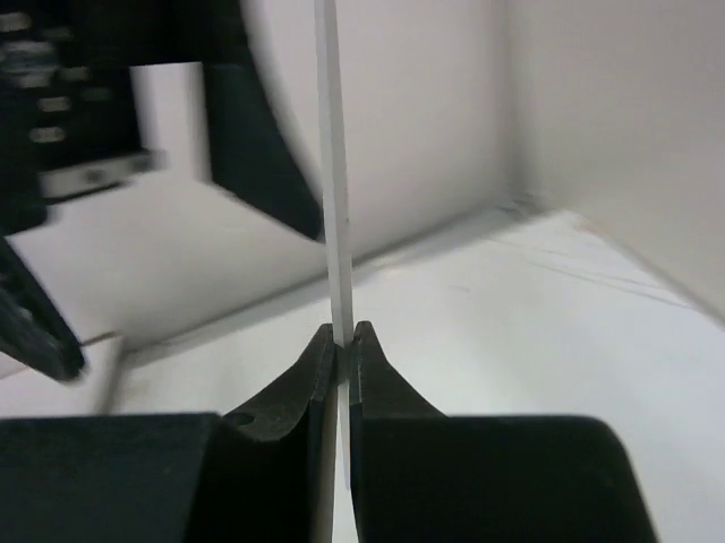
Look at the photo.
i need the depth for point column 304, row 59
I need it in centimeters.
58.0 centimeters.
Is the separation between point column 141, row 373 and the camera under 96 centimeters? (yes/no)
Yes.
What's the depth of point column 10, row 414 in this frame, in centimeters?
66.3 centimeters.
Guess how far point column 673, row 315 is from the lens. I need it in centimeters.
47.1 centimeters.
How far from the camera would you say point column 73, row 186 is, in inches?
6.1 inches.
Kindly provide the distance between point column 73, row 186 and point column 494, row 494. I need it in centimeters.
17.3 centimeters.
